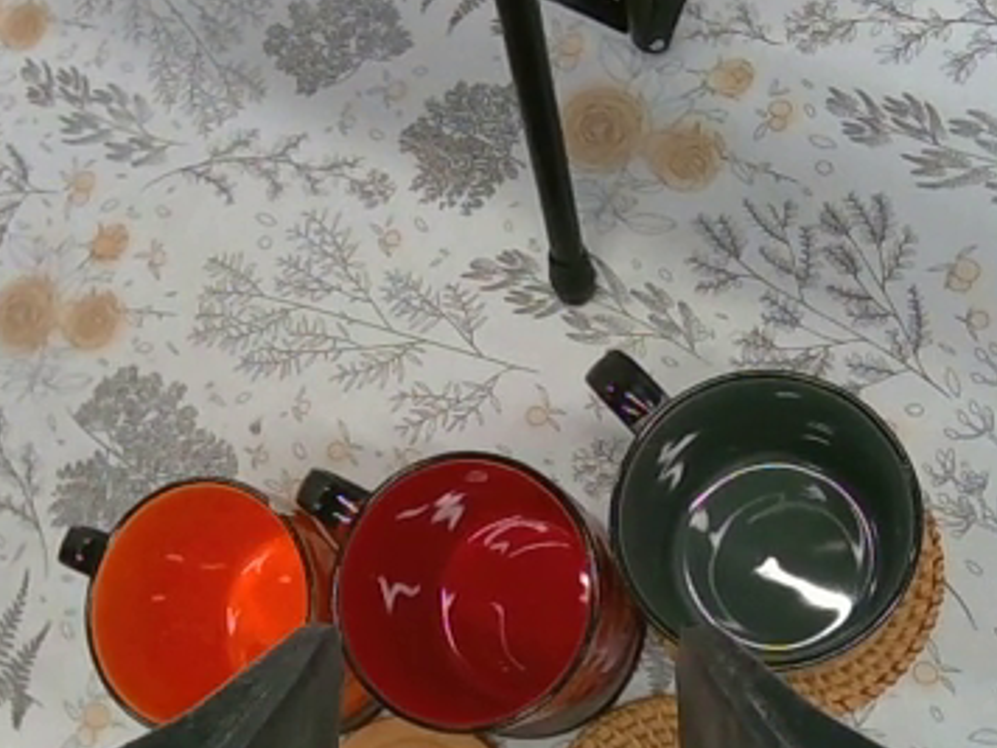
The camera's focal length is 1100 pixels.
Prompt: Ignoring left-right and up-down, how far ahead of the fingers along the gripper's axis is the dark green cup at (763, 500), in centimetres? Number only.
Response: 18.2

Prompt: How far should the hand move laterally to line up with the dark green cup at (763, 500), in centimetres? Number only. Positive means right.
Response: +9.0

Prompt: what sideways move puts the gripper in line with the red cup at (483, 612), in centimetres? Number only. Count right as positive.
Response: -1.3

Prompt: How much more forward travel do the fingers need to be level with the red cup at (483, 612), in centimetres? Number only.
Response: 16.1

